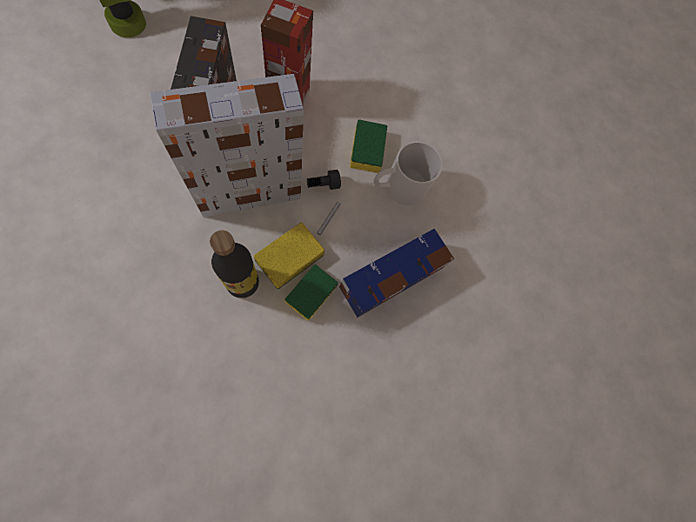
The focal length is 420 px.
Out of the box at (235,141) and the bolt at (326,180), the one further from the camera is the bolt.
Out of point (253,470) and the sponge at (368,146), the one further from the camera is the sponge at (368,146).
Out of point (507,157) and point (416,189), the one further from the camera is point (507,157).
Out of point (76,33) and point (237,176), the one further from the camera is point (76,33).
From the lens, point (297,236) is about 30.4 in away.
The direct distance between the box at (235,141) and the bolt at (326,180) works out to 10.1 in.
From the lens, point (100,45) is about 34.3 in away.
